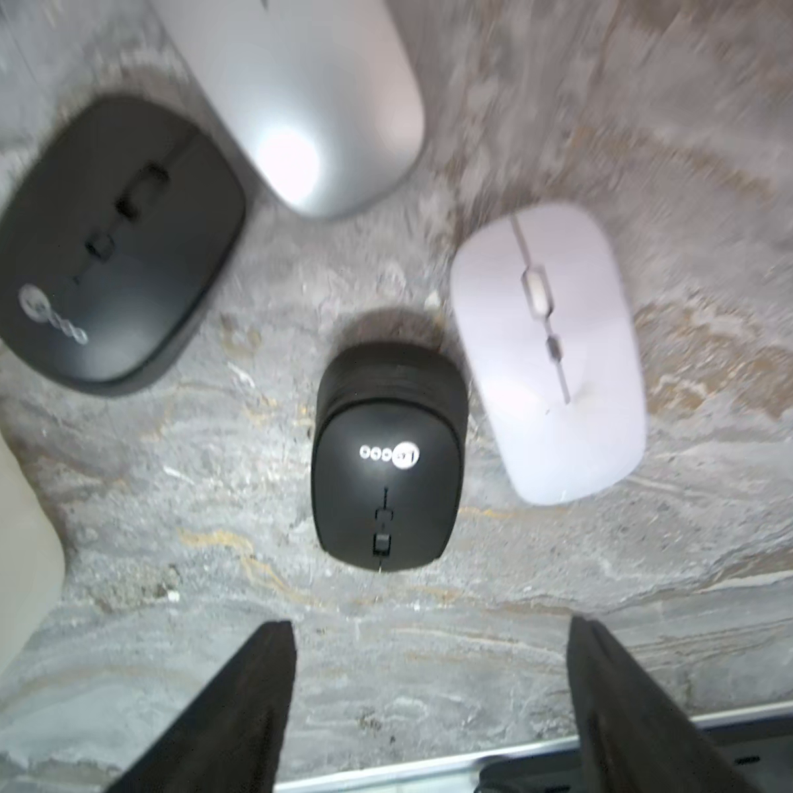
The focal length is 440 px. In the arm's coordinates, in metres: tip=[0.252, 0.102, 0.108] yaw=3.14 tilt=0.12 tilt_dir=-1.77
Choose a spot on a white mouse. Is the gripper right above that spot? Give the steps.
White mouse: pixel (549, 356)
Where the gripper would land: (433, 466)
Gap right in the image ≈ 0.040 m
Gap up in the image ≈ 0.039 m
Image right, in the arm's axes = (cos(yaw), sin(yaw)) = (cos(3.14), sin(3.14)) = (-1.000, 0.002)
Image up, in the arm's axes = (-sin(yaw), cos(yaw)) = (-0.002, -1.000)
Move = gap right × image right + gap up × image up = 0.040 × (-1.000, 0.002) + 0.039 × (-0.002, -1.000) = (-0.040, -0.039) m
New position = tip + move = (0.252, 0.102) + (-0.040, -0.039) = (0.212, 0.063) m
Length of the move = √((-0.040)² + (-0.039)²) = 0.056 m
Lined up (within 0.02 m)? 0.056 ≥ 0.02, so no
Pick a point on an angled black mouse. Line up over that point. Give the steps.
Angled black mouse: pixel (111, 248)
Where the gripper would land: (433, 466)
Gap right in the image ≈ -0.099 m
Gap up in the image ≈ 0.073 m
Image right, in the arm's axes = (cos(yaw), sin(yaw)) = (cos(3.14), sin(3.14)) = (-1.000, 0.002)
Image up, in the arm's axes = (-sin(yaw), cos(yaw)) = (-0.002, -1.000)
Move = gap right × image right + gap up × image up = -0.099 × (-1.000, 0.002) + 0.073 × (-0.002, -1.000) = (0.099, -0.073) m
New position = tip + move = (0.252, 0.102) + (0.099, -0.073) = (0.351, 0.029) m
Length of the move = √(0.099² + (-0.073)²) = 0.123 m
Already lined up (within 0.02 m)? 0.123 ≥ 0.02, so no
